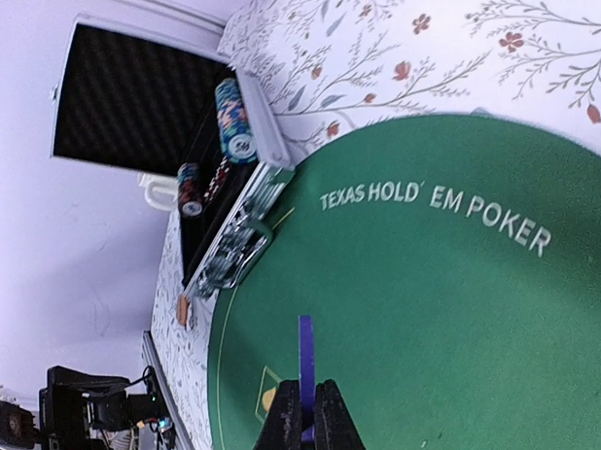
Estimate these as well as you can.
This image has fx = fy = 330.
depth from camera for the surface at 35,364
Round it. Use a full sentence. The camera is separated from the surface at 35,364 by 59 centimetres.
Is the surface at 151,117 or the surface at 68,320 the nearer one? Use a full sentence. In the depth comparison of the surface at 151,117 and the surface at 68,320, the closer one is the surface at 151,117.
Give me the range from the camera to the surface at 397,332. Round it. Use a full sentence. The estimated depth of the surface at 397,332 from the camera is 18 centimetres.
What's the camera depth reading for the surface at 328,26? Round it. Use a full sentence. In camera coordinates, the surface at 328,26 has a depth of 28 centimetres.
